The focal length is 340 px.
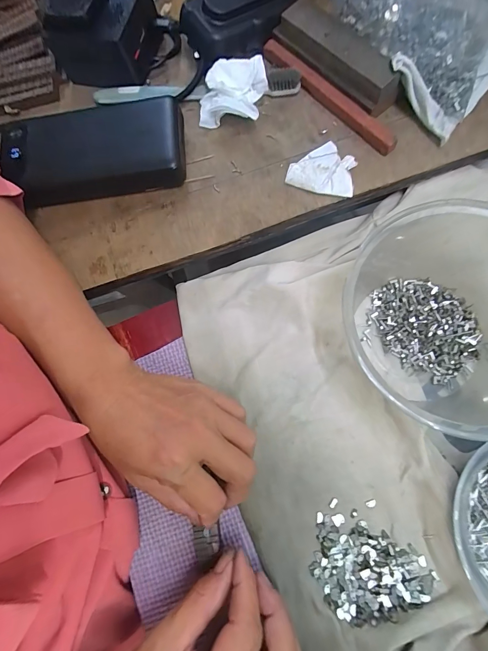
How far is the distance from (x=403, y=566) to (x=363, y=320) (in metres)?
0.174

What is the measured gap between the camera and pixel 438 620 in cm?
21.0

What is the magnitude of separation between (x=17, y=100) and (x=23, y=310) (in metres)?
0.237

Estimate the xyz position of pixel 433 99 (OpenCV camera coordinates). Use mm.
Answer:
(145, -173, 257)

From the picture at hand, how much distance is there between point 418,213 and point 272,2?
8.99 inches

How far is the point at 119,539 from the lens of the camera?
0.231 metres

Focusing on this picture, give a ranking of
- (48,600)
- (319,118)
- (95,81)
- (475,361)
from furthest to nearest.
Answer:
(95,81)
(319,118)
(475,361)
(48,600)

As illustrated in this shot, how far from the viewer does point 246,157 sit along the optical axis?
284 mm

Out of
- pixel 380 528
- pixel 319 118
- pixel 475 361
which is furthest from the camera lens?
pixel 319 118

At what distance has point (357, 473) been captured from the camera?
0.244 metres

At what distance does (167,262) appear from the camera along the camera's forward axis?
0.273m

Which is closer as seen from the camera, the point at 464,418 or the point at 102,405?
the point at 102,405

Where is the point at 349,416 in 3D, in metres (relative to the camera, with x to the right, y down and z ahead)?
(0.080, 0.069, 0.254)

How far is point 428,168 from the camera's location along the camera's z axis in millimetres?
263

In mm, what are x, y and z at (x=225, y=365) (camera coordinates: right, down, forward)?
(-15, 32, 271)

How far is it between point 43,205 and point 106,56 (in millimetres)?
139

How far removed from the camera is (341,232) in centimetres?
29.8

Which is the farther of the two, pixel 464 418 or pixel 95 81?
pixel 95 81

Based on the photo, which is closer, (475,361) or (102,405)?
(102,405)

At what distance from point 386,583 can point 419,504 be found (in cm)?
5.5

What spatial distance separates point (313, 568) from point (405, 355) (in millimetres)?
169

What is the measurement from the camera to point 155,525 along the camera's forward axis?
0.254 metres

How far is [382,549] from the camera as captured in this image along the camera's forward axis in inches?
9.01
